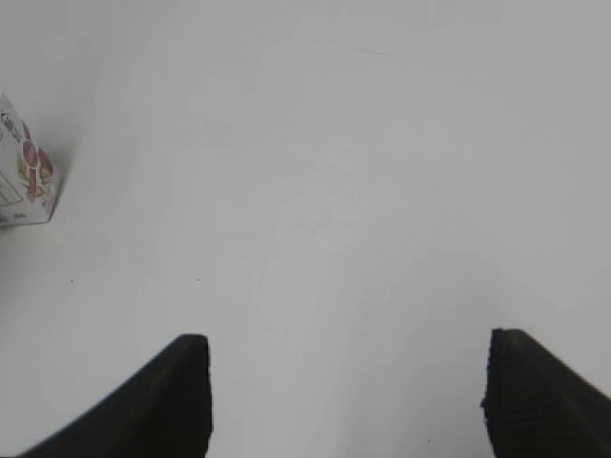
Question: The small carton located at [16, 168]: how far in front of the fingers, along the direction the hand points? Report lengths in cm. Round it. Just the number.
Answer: 29

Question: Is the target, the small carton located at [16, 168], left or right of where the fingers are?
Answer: left

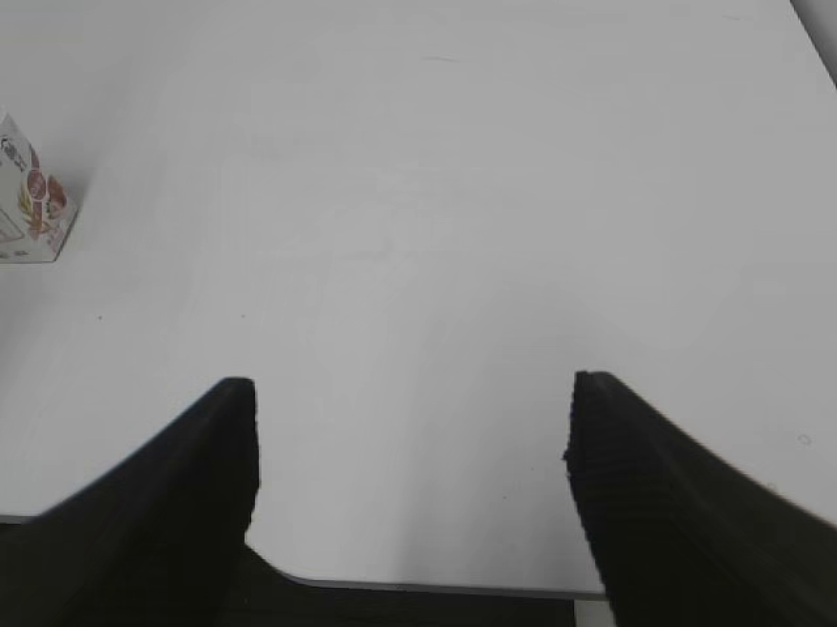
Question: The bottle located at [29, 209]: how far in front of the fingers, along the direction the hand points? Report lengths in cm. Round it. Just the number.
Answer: 29

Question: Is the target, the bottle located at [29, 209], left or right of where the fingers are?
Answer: left

